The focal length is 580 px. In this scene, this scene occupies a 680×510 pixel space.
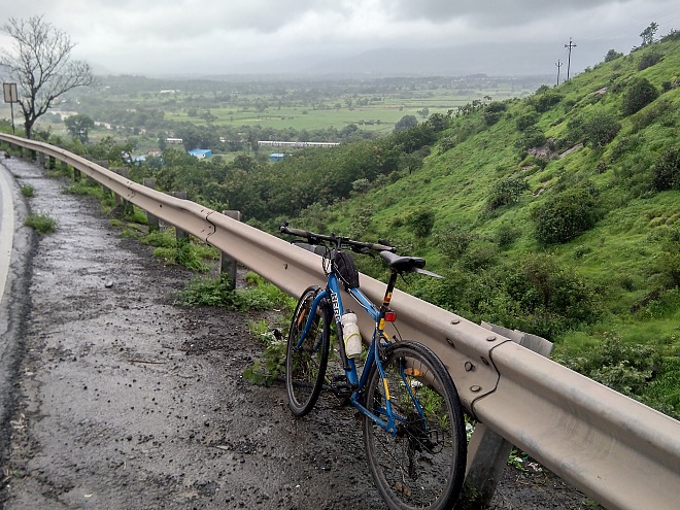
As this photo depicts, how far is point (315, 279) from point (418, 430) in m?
1.75

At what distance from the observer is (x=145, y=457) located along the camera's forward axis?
2.94 metres

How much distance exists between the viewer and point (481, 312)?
51.0 feet

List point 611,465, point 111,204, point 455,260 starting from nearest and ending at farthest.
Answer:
point 611,465 → point 111,204 → point 455,260

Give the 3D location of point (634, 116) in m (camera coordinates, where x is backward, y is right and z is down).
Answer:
(-37.64, 18.88, -8.87)

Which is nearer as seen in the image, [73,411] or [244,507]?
[244,507]

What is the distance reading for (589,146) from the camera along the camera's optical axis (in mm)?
38501

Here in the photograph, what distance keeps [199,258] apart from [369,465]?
17.3 feet

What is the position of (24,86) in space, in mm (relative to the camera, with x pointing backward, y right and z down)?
(-35902, -19758, -10568)

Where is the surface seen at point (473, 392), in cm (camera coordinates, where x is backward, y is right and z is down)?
(-267, 61, 63)

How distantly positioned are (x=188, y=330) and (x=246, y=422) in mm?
1714

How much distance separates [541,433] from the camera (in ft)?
7.52

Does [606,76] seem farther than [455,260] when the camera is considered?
Yes

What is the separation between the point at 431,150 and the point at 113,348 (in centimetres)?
7260

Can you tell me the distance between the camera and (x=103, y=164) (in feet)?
45.3

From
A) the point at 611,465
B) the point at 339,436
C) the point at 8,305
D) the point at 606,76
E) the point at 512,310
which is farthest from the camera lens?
the point at 606,76

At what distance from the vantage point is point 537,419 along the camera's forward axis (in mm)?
2346

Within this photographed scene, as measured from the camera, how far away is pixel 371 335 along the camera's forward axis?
3476mm

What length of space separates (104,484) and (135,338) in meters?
2.02

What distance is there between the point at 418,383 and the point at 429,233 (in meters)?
36.7

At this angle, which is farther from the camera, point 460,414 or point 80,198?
point 80,198

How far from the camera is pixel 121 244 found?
8.16 meters

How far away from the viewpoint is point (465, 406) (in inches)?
106
